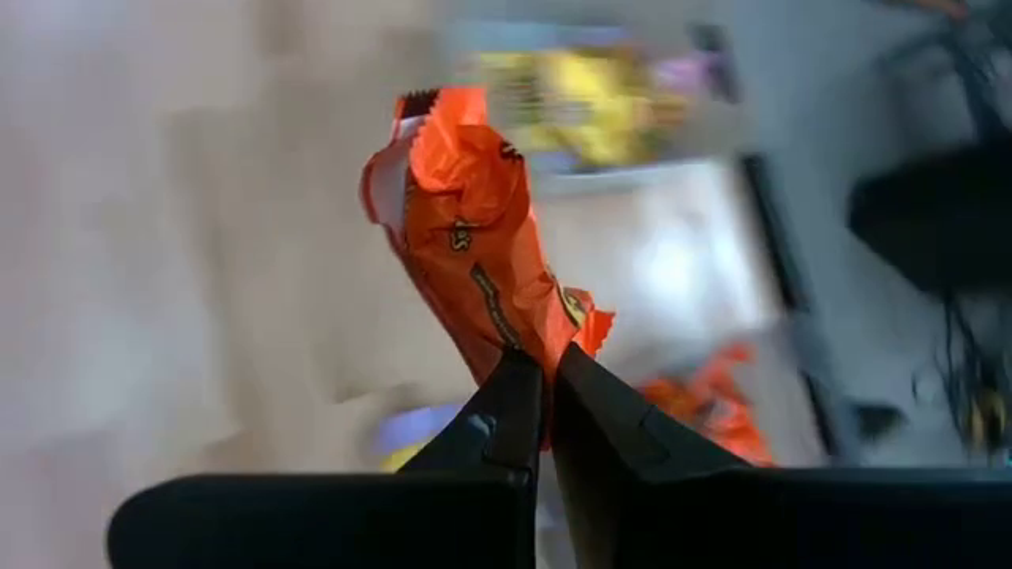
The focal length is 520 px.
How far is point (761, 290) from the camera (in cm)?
41.9
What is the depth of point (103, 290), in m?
0.22
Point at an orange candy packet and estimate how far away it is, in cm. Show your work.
Location: (445, 180)
Edge pixels: (412, 277), (530, 207)
Apparent size = √((530 − 412)² + (277 − 207)²) = 137 px
Real size ≈ 2.8 cm
Distance = focal length × real size / apparent size = 520 × 2.8 / 137 = 10.6 cm
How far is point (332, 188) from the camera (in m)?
0.27
